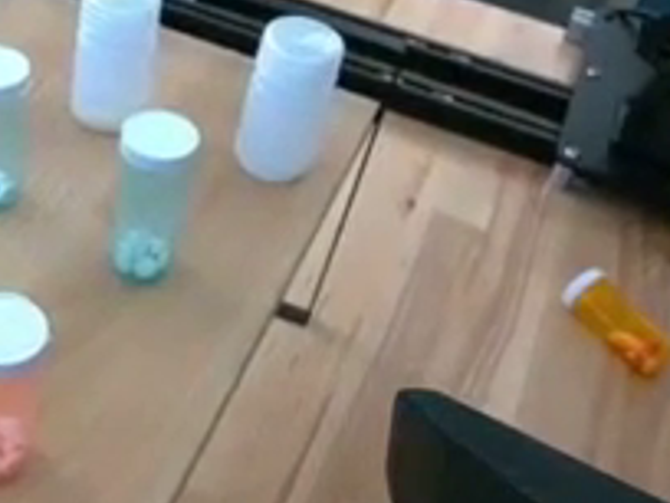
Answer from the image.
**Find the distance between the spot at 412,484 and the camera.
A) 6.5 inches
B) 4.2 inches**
B

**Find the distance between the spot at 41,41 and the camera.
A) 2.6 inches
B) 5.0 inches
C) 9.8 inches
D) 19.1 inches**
D

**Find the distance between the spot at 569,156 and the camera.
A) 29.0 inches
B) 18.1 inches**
A

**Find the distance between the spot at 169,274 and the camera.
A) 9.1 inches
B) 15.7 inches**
B

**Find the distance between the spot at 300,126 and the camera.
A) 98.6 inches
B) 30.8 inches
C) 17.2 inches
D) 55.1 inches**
C

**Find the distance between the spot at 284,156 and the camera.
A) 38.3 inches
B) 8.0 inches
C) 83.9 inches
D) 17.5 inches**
D

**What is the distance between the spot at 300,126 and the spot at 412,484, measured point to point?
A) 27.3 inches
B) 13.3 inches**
B

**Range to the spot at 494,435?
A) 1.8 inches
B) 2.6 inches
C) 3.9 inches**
C

